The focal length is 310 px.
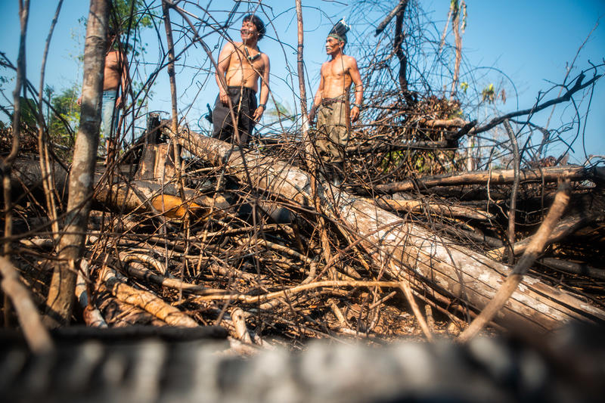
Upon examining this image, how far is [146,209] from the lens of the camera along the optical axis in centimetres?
275

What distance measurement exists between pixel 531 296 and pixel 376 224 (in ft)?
3.55

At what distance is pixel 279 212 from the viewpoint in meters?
2.90

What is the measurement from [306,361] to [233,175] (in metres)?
2.79

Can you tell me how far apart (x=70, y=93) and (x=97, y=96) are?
79.6ft

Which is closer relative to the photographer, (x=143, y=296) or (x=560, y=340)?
(x=560, y=340)

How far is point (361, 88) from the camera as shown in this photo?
189 inches

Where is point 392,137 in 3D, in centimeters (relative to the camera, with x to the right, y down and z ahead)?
(130, -92, 447)

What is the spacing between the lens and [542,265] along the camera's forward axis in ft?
10.2

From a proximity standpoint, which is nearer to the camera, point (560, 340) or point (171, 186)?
point (560, 340)

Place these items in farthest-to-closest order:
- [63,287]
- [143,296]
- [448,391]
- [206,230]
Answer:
[206,230] → [143,296] → [63,287] → [448,391]

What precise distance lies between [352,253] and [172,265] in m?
1.43

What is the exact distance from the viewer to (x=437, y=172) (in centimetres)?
539

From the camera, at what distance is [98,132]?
1369 millimetres

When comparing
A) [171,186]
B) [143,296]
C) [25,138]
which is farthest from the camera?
[25,138]

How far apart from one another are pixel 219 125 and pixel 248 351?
11.8ft

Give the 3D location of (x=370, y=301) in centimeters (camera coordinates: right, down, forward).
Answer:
(53, 78, 241)

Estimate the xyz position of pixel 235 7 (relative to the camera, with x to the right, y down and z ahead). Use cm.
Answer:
(-39, -112, 179)

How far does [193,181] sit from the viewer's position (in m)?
3.09

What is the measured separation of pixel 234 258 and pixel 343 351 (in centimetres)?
174

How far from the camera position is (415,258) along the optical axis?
7.35ft

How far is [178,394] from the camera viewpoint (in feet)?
1.61

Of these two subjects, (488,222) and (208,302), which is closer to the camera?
(208,302)
